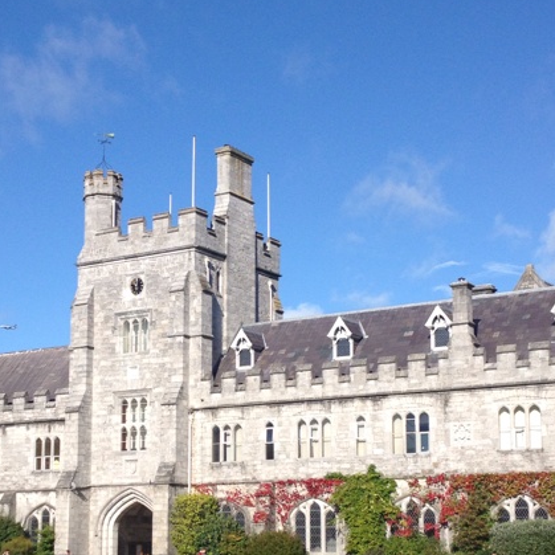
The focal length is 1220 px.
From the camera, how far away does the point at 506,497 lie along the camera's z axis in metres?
40.7

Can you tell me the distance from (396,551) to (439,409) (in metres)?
5.10

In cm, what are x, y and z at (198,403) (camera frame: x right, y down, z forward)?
(-314, 497, 4794)

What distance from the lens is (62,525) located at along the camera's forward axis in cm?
4837

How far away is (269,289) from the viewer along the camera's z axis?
2141 inches

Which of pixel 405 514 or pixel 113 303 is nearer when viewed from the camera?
pixel 405 514

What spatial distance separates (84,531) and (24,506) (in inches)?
172

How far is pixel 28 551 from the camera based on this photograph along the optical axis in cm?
4933

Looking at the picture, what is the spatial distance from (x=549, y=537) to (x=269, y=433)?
12235 mm

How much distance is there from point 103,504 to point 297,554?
975 centimetres

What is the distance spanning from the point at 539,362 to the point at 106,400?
1837cm

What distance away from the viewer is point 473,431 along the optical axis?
138ft

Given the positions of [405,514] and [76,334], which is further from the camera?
[76,334]

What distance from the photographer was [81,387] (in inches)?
1980

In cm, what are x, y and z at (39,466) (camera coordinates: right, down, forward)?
(-1027, 816, 5207)

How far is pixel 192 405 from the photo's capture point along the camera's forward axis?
48.1 meters

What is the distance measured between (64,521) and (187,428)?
6.27 metres

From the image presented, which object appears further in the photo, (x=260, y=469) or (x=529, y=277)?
(x=529, y=277)

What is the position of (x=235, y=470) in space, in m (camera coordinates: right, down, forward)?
(-1.63, 7.45, 46.78)

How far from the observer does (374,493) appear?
4314 centimetres

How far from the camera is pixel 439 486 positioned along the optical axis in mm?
42087
